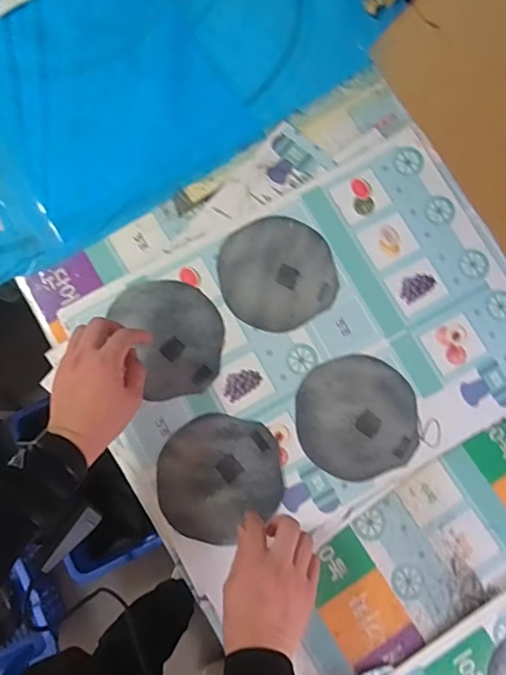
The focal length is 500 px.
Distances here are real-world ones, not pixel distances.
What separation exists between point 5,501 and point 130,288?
30.8cm

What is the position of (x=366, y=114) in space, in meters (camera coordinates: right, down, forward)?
(0.161, -0.316, 0.706)

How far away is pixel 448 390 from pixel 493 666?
1.065ft

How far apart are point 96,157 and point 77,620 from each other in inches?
46.08

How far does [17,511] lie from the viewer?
0.422 metres

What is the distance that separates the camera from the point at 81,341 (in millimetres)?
519

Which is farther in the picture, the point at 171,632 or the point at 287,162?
the point at 171,632

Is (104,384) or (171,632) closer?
(104,384)

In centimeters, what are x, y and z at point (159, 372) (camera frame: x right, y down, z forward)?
(-11.8, 4.4, 63.0)

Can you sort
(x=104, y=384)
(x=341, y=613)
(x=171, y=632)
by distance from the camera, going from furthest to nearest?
(x=171, y=632), (x=341, y=613), (x=104, y=384)

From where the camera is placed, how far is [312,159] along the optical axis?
27.22 inches

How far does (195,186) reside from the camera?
0.683 meters

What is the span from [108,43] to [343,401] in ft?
1.965

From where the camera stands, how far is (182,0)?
0.746 metres

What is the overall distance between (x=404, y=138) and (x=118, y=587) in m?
1.220

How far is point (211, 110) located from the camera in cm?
71.1

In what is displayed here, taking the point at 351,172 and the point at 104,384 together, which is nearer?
the point at 104,384

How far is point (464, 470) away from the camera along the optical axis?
62.4 cm

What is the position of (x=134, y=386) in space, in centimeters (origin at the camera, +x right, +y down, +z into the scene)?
(-12.5, 5.1, 52.7)

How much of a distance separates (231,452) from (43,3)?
71.4cm

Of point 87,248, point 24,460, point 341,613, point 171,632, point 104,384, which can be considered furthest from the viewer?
point 171,632

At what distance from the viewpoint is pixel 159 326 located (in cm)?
63.5

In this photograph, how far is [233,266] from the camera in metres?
0.656
